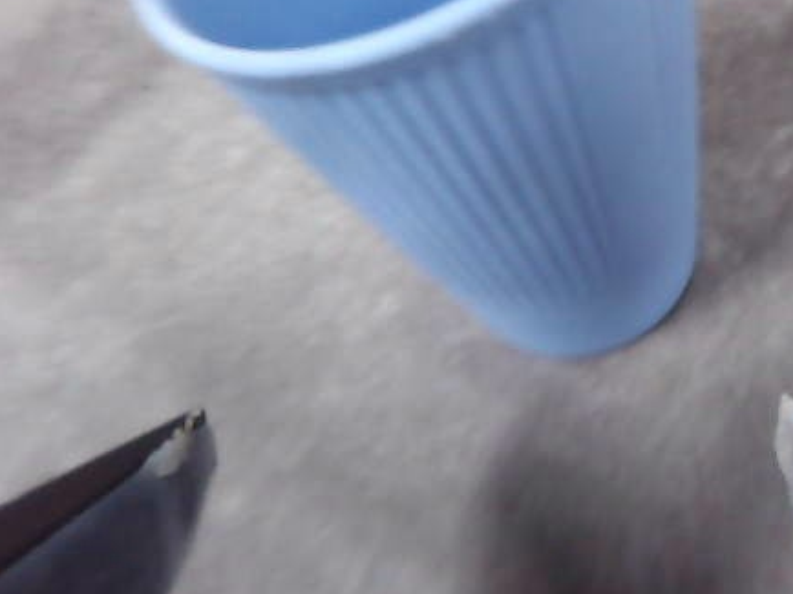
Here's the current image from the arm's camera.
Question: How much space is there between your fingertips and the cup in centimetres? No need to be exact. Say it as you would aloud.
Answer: seven centimetres

